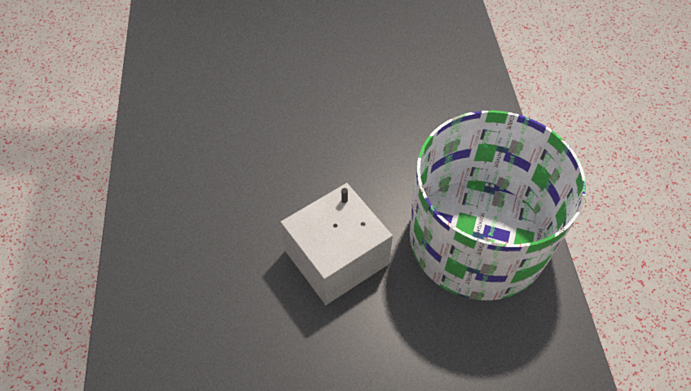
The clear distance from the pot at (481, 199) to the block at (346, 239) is 29 mm.
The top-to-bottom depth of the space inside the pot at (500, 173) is 126 mm.
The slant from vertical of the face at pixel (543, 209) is 3°.
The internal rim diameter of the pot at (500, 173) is 164 mm.
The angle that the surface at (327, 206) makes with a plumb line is 90°.
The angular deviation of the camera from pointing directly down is 34°.
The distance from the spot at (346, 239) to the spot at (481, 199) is 199 mm.
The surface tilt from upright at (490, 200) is 90°.
